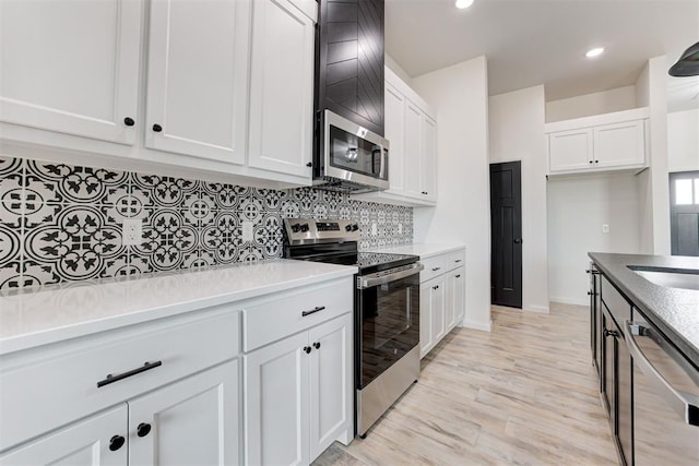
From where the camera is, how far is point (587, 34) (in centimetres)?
285

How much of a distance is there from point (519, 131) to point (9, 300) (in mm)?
4822

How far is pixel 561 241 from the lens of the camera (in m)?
4.33

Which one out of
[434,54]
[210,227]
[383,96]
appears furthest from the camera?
[434,54]

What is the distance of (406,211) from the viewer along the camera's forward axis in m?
3.57

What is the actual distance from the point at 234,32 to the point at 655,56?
4436mm

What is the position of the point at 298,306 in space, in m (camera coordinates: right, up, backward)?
(-0.21, -0.30, -1.20)

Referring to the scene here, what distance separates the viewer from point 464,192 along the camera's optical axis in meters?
3.35

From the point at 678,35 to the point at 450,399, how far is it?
406 centimetres

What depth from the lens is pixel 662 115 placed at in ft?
10.7

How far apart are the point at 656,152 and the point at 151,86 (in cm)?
470

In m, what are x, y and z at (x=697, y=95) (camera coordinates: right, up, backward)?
(4.54, 1.79, -3.82)

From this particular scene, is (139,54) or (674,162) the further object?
(674,162)

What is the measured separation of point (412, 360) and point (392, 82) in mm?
2279

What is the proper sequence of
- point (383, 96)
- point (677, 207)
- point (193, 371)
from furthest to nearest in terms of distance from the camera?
point (677, 207) → point (383, 96) → point (193, 371)

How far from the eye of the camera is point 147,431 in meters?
0.77

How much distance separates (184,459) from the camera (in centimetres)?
86

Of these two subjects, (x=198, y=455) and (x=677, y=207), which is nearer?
(x=198, y=455)

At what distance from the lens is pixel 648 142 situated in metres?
3.35

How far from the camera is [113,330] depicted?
0.71 metres

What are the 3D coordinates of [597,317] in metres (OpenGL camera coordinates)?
(1.71, -0.58, -2.01)

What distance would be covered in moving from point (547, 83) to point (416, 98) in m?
2.13

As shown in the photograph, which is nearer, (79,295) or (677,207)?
(79,295)
